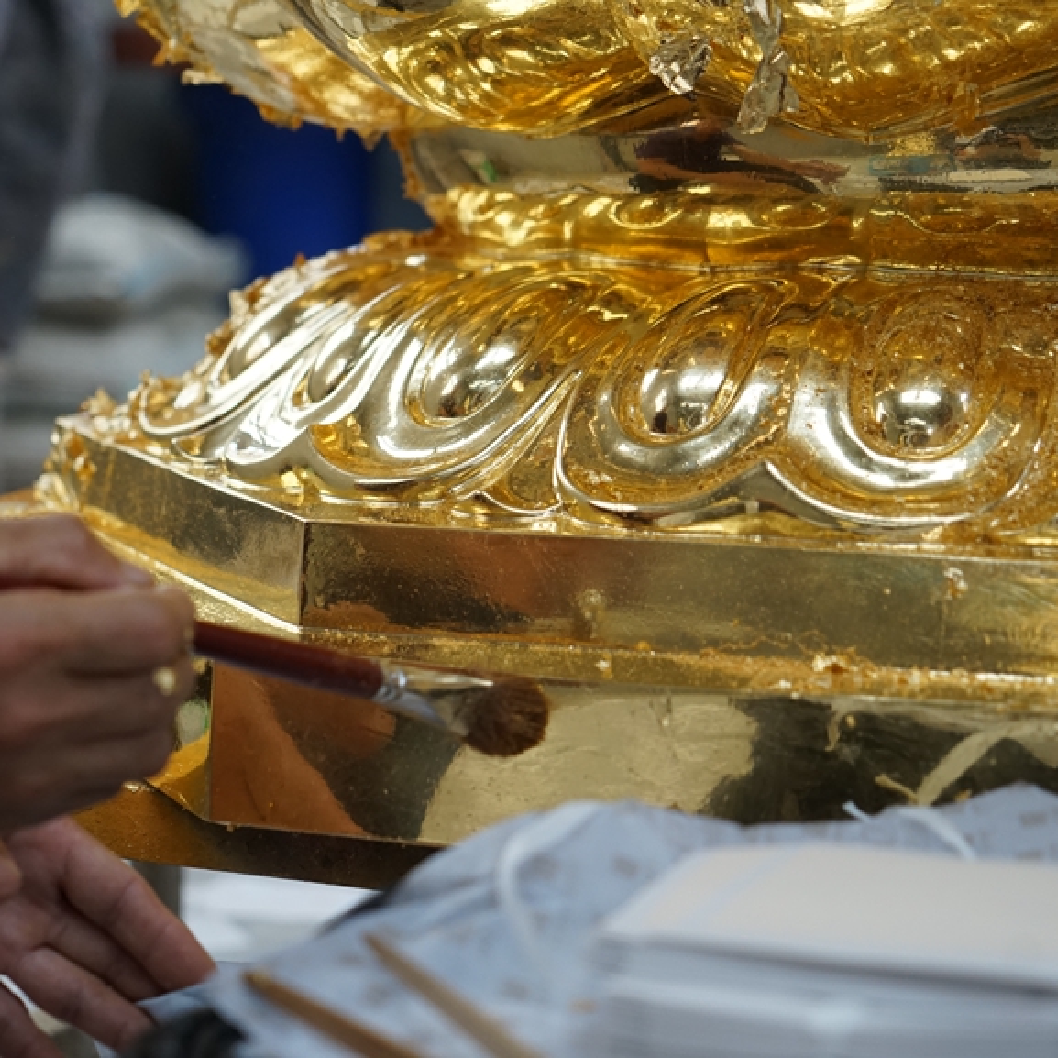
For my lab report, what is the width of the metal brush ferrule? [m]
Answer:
Approximately 0.013 meters
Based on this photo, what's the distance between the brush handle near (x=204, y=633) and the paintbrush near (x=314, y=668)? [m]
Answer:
Approximately 0.031 meters
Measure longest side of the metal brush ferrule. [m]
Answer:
Approximately 0.029 meters
